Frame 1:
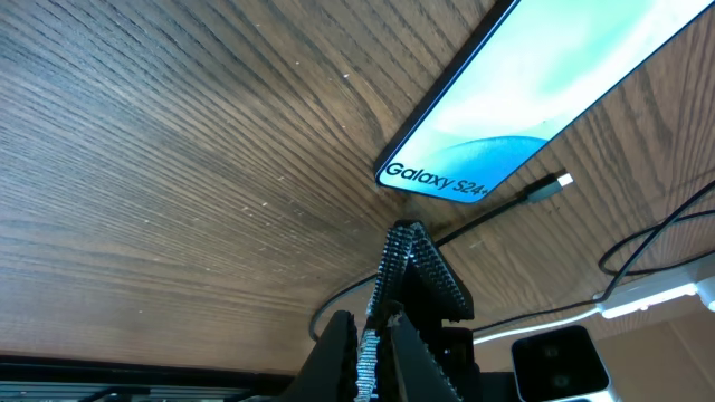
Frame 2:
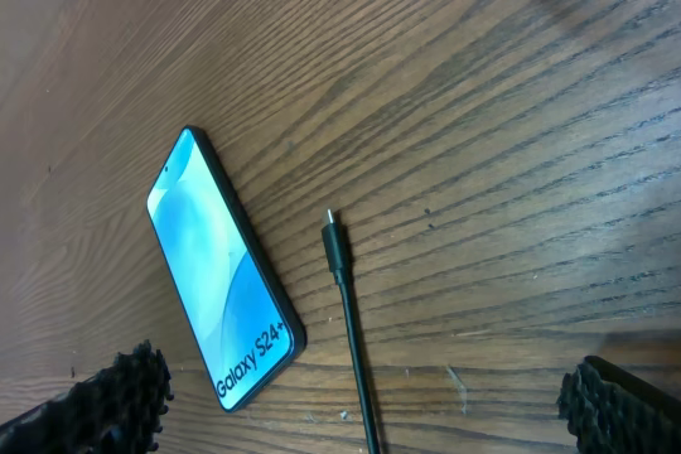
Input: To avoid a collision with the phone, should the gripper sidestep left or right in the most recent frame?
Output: Right.
